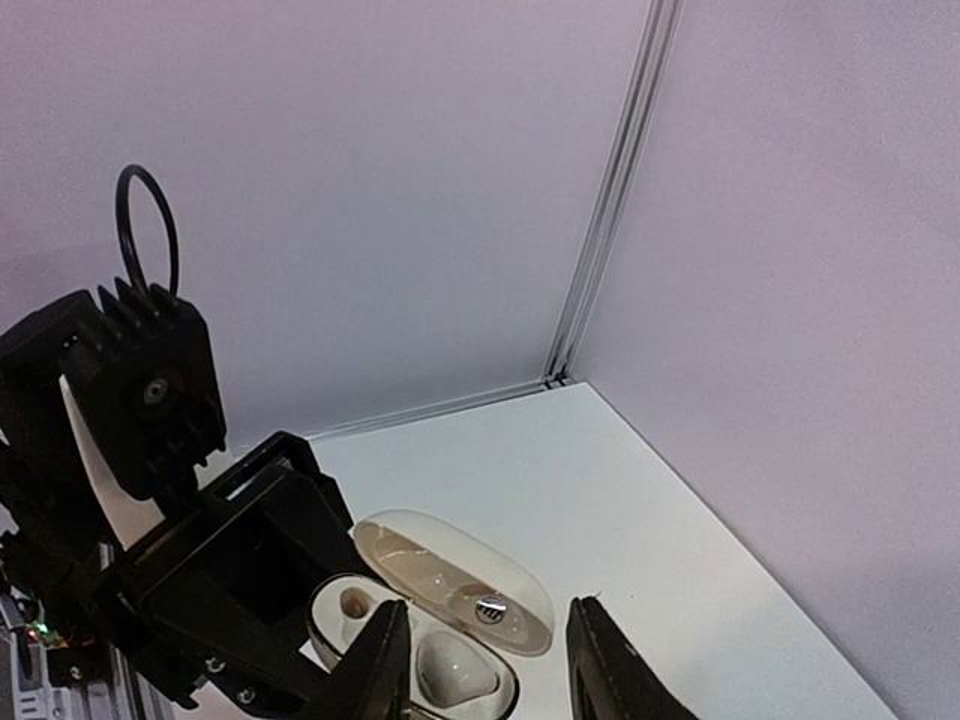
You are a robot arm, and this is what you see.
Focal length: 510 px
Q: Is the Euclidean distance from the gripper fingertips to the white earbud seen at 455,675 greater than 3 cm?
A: No.
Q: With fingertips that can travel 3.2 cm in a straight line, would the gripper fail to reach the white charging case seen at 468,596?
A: No.
